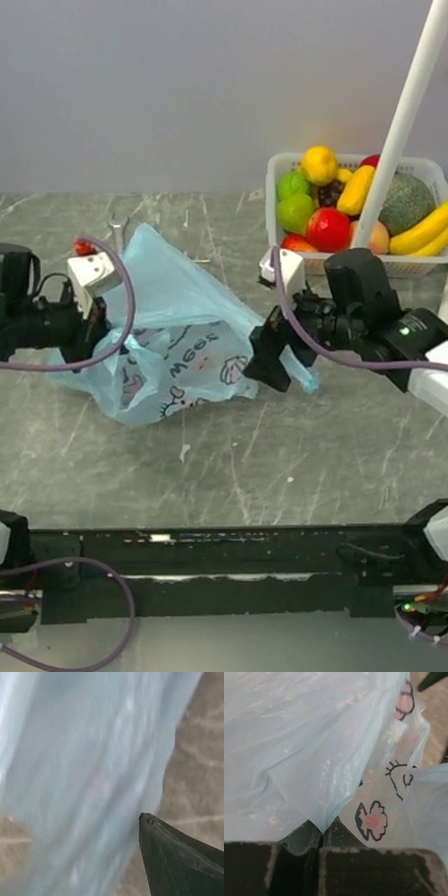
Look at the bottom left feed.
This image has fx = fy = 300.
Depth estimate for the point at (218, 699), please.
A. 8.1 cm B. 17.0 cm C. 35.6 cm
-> C
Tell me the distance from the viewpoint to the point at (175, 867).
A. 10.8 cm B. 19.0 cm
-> A
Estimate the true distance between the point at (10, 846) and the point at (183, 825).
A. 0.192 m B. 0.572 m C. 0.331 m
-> A
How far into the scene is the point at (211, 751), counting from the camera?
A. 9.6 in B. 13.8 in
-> B
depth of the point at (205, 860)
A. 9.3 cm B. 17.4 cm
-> A
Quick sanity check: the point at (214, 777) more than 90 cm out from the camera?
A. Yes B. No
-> B
